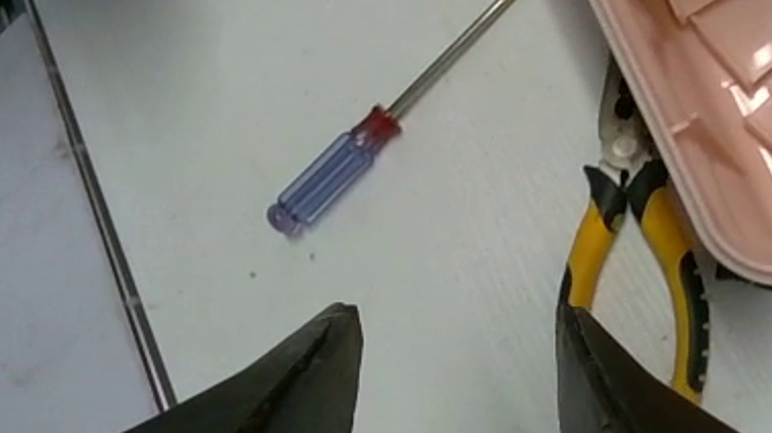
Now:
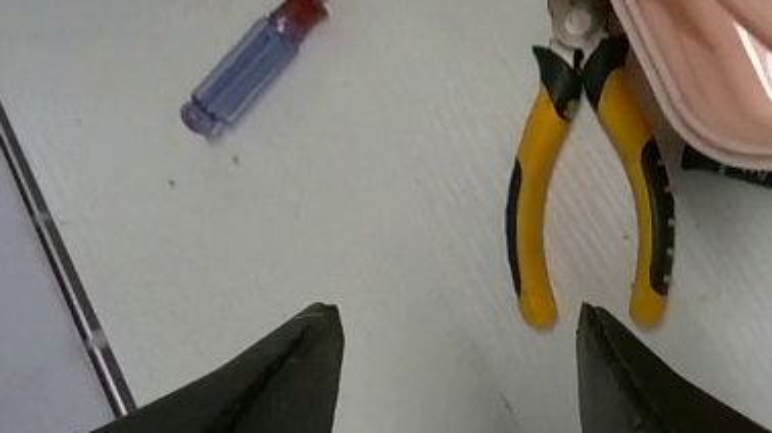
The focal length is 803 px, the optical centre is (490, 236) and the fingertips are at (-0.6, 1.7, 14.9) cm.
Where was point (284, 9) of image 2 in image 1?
[364, 125]
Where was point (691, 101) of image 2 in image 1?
[720, 220]
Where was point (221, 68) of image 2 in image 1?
[306, 175]
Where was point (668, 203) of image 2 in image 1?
[704, 309]
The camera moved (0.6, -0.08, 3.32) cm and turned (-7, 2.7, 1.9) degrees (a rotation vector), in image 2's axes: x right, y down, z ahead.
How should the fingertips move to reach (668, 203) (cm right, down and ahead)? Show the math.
In image 1: (704, 309)
Lens distortion: small
Without the rotation = (704, 309) rotated by (7, -2.7, -1.9) degrees = (664, 204)
Parallax in x = 664 - 668 = -4 px, too small to triangulate
Depth ≈ 26.3 cm
Right of the camera = (x - centre x) × depth / focal length = (668 - 490) × 26.3 / 803 = 5.8 cm
Down from the camera = (y - centre y) × depth / focal length = (203 - 236) × 26.3 / 803 = -1.1 cm
From the fingertips = (right, down, depth) - fingertips = (5.8, -1.1, 26.3) - (-0.6, 1.7, 14.9) = (6.4, -2.8, 11.4) cm
Is that point where the fingertips would close? no
